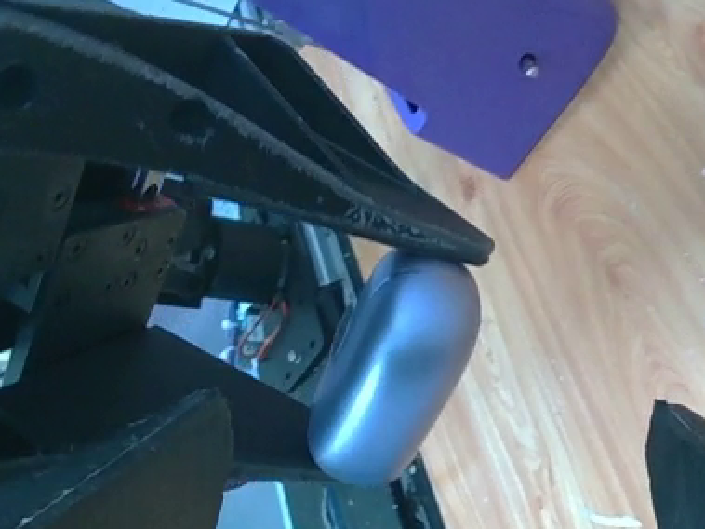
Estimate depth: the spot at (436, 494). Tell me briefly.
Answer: Approximately 45.6 cm.
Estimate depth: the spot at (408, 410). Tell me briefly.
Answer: Approximately 18.1 cm.
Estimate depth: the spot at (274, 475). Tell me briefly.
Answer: Approximately 20.2 cm.
